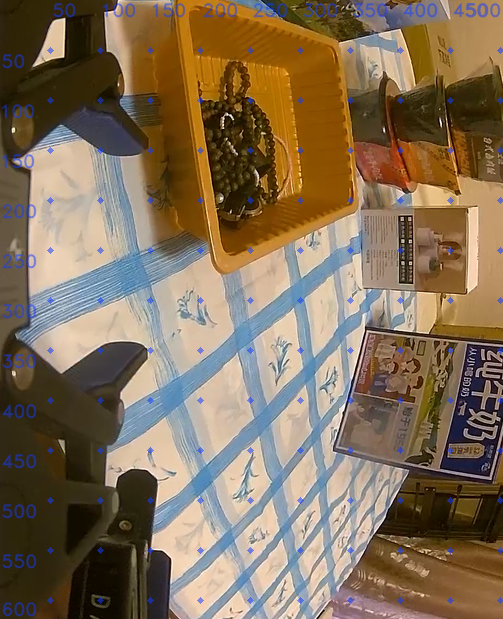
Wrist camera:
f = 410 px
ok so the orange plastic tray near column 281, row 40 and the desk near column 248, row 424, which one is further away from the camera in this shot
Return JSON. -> {"answer": "desk"}
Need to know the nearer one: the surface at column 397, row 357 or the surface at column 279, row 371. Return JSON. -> {"answer": "surface at column 279, row 371"}
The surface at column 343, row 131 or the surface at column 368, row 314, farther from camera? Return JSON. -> {"answer": "surface at column 368, row 314"}
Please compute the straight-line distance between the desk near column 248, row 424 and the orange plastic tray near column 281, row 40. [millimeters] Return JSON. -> {"answer_mm": 410}
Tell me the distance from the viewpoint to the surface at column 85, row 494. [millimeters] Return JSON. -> {"answer_mm": 79}
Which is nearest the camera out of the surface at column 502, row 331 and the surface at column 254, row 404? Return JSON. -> {"answer": "surface at column 254, row 404"}
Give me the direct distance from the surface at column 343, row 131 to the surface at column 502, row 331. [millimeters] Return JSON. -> {"answer_mm": 944}
